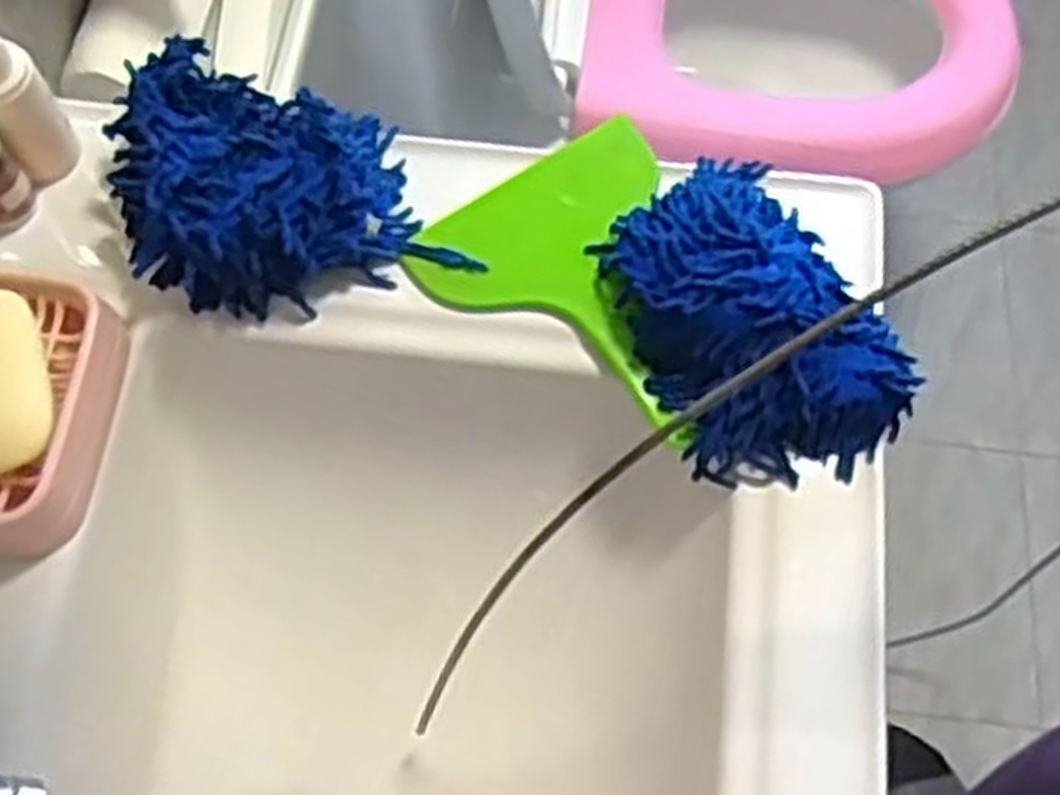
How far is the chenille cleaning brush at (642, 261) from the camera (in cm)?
58.5
